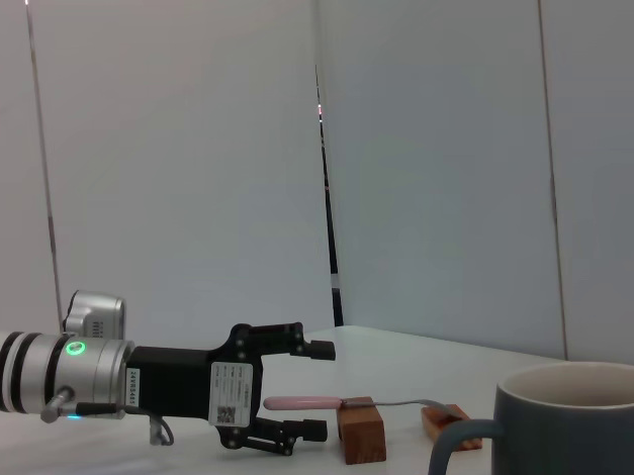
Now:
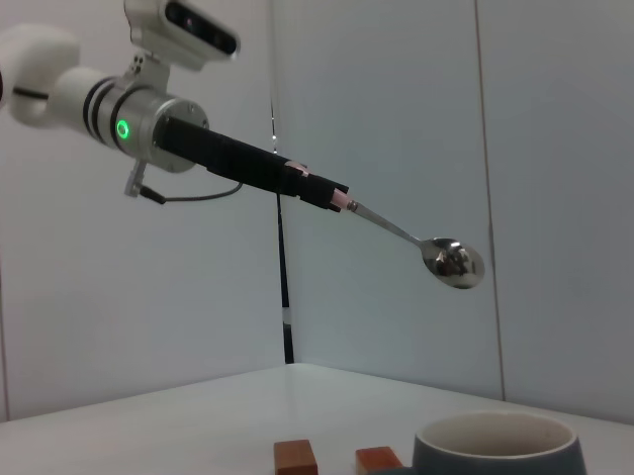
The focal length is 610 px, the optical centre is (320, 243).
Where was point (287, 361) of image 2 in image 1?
[337, 323]
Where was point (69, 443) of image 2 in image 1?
hidden
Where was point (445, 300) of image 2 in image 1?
[503, 258]
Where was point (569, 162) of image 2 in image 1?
out of view
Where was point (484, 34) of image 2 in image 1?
out of view
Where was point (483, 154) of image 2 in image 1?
[545, 102]
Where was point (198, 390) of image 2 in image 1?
hidden
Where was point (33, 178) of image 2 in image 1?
[83, 143]
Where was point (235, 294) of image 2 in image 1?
[283, 257]
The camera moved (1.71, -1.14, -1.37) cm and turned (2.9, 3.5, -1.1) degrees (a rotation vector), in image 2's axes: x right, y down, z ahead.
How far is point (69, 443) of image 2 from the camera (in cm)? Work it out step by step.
Same point in image 1: hidden, so can't triangulate
Estimated depth ≈ 64.5 cm
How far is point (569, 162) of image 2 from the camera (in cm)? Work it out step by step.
Same point in image 1: out of view, so can't triangulate
Estimated depth ≈ 61.4 cm
